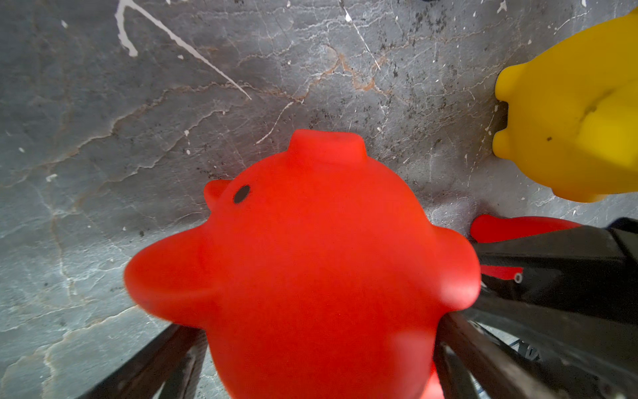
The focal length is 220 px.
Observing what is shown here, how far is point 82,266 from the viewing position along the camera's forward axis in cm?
11.9

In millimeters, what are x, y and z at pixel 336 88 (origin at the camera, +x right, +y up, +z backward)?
(12, 62, -144)

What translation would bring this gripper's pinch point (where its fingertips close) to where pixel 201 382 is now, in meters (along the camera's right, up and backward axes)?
(-0.083, -0.078, -0.064)

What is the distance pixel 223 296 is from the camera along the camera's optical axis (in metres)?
0.06

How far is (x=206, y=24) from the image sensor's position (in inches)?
4.45

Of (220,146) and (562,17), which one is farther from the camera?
(562,17)

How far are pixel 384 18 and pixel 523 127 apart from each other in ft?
0.44

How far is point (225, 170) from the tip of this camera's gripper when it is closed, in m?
0.09

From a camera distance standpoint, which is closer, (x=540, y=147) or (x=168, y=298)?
(x=168, y=298)

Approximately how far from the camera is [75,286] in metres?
0.12

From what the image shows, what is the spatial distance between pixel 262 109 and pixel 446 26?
14.5 cm

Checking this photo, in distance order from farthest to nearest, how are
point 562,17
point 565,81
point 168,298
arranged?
point 562,17, point 565,81, point 168,298

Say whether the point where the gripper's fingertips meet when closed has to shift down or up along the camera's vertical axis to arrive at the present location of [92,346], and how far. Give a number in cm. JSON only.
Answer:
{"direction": "down", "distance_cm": 3.4}

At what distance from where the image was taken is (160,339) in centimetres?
7.1

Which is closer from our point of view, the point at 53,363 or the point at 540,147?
the point at 53,363

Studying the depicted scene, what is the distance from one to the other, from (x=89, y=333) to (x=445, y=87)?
279mm

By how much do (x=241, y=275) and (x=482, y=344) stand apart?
6.8 centimetres

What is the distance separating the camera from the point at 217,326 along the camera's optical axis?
6.3 cm

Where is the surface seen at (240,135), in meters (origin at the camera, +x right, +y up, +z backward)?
(-0.045, 0.031, -0.130)

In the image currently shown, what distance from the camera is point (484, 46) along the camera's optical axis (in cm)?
17.7

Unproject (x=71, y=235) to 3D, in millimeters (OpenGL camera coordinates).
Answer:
(-126, -22, -114)

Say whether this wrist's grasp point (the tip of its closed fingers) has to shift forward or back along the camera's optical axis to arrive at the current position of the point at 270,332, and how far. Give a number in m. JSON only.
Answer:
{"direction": "back", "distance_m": 0.034}

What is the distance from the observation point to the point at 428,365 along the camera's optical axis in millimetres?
74

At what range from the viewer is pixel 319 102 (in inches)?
5.60

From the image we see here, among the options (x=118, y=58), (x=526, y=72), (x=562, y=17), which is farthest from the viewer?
(x=562, y=17)

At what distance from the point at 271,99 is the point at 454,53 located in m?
0.14

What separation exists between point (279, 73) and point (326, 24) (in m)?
0.04
